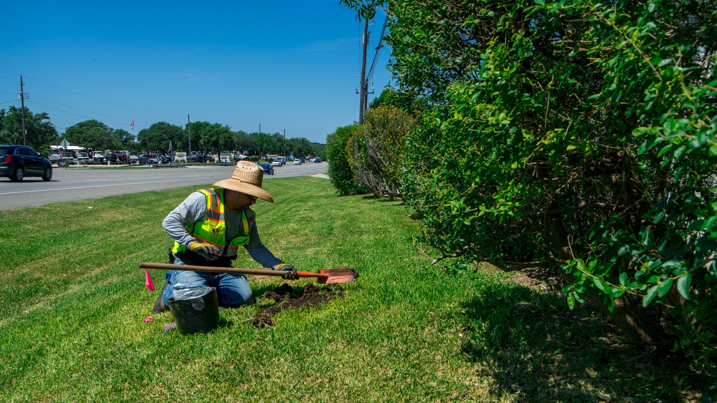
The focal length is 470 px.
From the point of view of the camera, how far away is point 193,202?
4699 millimetres

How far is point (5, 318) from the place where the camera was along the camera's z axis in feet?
17.6

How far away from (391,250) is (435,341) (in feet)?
10.9

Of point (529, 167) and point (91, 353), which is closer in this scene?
point (529, 167)

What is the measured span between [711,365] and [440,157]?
213 cm

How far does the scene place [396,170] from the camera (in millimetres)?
12656

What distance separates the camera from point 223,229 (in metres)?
4.84

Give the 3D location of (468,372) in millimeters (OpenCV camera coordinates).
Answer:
(784, 1221, 3328)

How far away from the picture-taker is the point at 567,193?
3086 millimetres

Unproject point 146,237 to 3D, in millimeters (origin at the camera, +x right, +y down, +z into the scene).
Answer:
(-4692, 799, 10312)

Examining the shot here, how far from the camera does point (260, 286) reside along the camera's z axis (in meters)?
5.56

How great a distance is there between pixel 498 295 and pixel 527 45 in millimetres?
2884

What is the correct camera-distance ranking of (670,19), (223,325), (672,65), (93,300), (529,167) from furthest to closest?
1. (93,300)
2. (223,325)
3. (529,167)
4. (670,19)
5. (672,65)

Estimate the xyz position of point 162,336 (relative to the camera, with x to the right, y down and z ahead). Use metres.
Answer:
(-1.73, 1.19, 4.12)

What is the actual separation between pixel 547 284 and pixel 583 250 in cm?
108

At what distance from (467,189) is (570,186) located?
700mm

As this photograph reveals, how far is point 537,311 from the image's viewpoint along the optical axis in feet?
13.8

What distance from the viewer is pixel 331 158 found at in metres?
20.7

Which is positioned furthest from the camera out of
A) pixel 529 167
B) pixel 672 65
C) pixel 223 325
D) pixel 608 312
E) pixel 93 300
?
pixel 93 300

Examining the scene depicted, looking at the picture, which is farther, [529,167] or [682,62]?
[529,167]

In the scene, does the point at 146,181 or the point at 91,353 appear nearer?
the point at 91,353

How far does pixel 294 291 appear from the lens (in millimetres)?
5141

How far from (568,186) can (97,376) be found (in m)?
3.64
